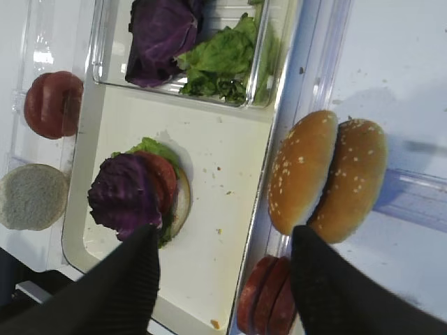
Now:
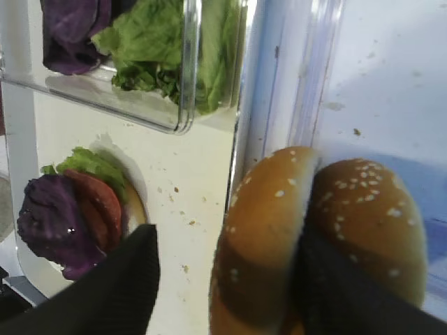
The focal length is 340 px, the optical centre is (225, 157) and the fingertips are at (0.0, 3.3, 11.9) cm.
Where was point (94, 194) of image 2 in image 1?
[157, 169]
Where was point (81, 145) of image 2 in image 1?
[147, 136]
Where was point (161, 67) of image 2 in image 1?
[220, 79]
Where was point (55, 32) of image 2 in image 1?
[145, 55]
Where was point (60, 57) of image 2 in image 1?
[140, 75]
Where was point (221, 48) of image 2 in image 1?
[267, 64]
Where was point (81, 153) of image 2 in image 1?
[149, 141]
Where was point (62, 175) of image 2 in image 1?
[134, 154]
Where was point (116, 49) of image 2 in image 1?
[195, 63]
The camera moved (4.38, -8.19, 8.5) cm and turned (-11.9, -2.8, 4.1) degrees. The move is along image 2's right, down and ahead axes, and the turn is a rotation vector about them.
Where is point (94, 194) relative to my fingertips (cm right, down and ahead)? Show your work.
In image 1: (157, 169)
Lens distortion: small
Corrected for the turn = (157, 169) rotated by (11.9, 2.8, -4.1) degrees = (172, 102)
Parallax in y = 102 - 194 = -92 px
Pixels from centre = 102 - 157 = -55 px
Depth = (focal length * move down - pixels from centre * move ahead) / parallax = (340 * (-8.19) - (-55) * 8.5) / (-92) = (-2784.6 - (-467.5)) / (-92) = -2317.1 / (-92) = 25.2 cm
Right of the camera = (x - centre x) * depth / focal length = (94 - 225) * 25.2 / 340 = -9.7 cm
Down from the camera = (y - centre y) * depth / focal length = (194 - 157) * 25.2 / 340 = 2.7 cm
Offset = (right, down, depth) - fingertips = (-9.7, 2.7, 25.2) - (0.0, 3.3, 11.9) = (-9.7, -0.6, 13.3) cm
Would closing now pinch that exact spot? no
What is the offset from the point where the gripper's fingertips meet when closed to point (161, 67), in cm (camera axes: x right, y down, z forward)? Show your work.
In image 1: (220, 79)
Lens distortion: small
Corrected for the turn = (220, 79) rotated by (11.9, 2.8, -4.1) degrees = (228, 0)
Parallax in x = 228 - 161 = 67 px
Pixels from centre = 228 - 225 = 3 px
Depth = (focal length * move right - pixels from centre * move ahead) / parallax = (340 * 4.38 - 3 * 8.5) / 67 = (1489.2 - 25.5) / 67 = 1463.7 / 67 = 21.8 cm
Right of the camera = (x - centre x) * depth / focal length = (161 - 225) * 21.8 / 340 = -4.1 cm
Down from the camera = (y - centre y) * depth / focal length = (67 - 157) * 21.8 / 340 = -5.8 cm
Offset = (right, down, depth) - fingertips = (-4.1, -5.8, 21.8) - (0.0, 3.3, 11.9) = (-4.1, -9.1, 9.9) cm
Would closing now pinch that exact spot? no
